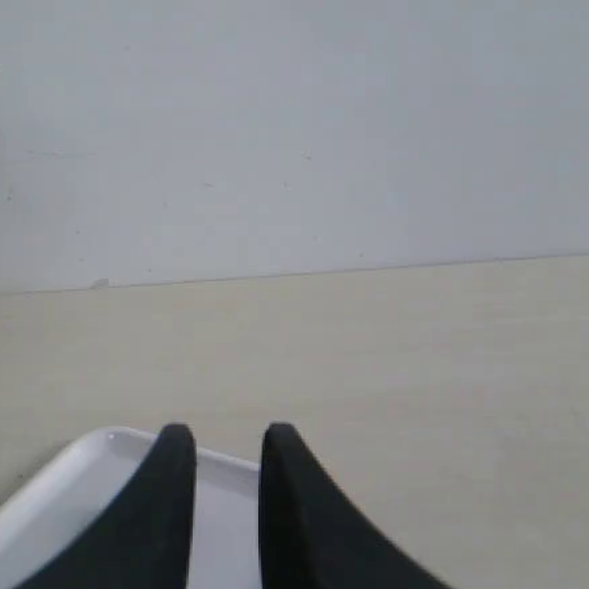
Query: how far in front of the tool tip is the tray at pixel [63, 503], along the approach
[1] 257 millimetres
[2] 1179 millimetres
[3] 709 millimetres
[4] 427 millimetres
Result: 1
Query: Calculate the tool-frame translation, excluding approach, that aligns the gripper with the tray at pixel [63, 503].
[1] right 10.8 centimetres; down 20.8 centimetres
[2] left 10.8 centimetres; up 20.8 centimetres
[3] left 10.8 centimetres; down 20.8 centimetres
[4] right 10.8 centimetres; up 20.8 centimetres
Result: 3
